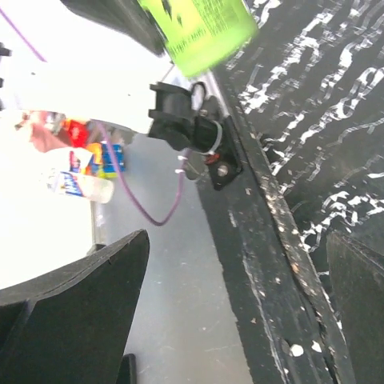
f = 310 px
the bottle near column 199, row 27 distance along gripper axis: 2.9 in.
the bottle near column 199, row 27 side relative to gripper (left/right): Left.
